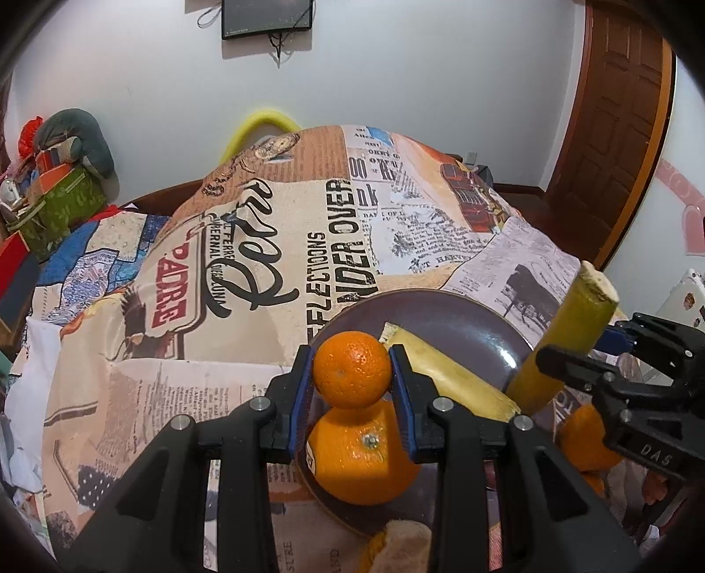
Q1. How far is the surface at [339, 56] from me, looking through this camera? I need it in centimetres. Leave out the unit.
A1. 94.4

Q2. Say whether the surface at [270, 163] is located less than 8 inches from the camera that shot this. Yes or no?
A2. No.

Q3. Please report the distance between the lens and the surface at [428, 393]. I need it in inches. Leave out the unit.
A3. 3.3

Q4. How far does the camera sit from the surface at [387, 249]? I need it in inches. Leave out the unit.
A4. 13.0

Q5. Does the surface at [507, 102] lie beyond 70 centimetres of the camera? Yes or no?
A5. Yes.

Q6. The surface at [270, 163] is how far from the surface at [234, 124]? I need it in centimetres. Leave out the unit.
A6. 94.3

